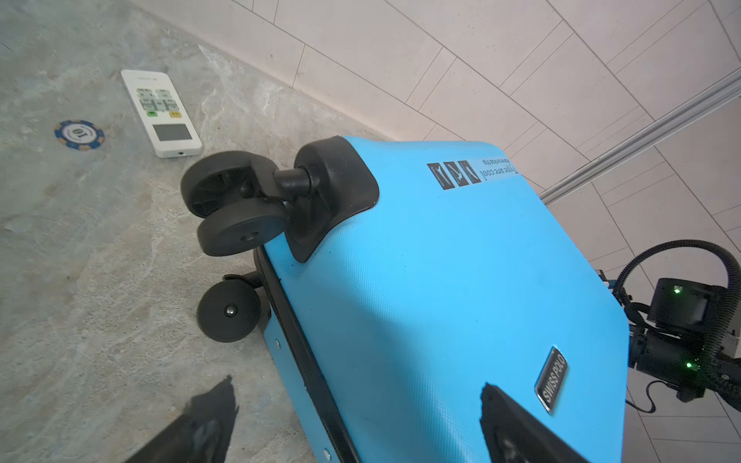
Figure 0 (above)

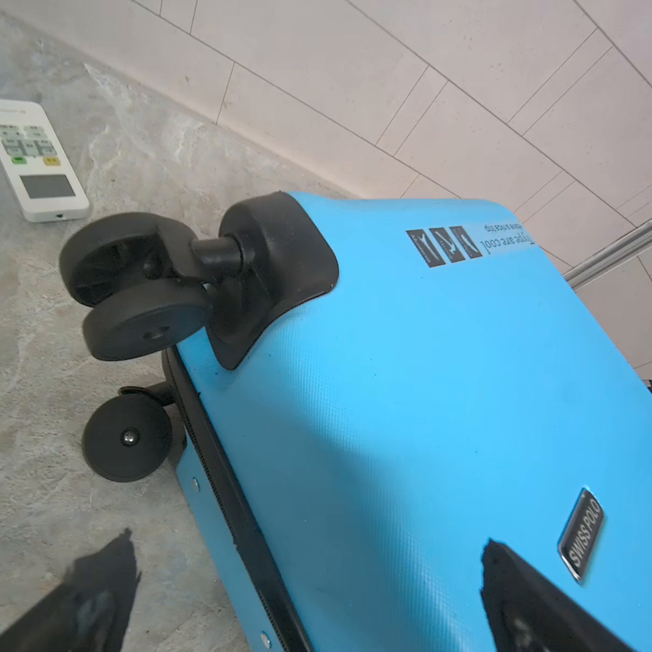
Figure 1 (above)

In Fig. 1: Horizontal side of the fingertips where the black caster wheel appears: left
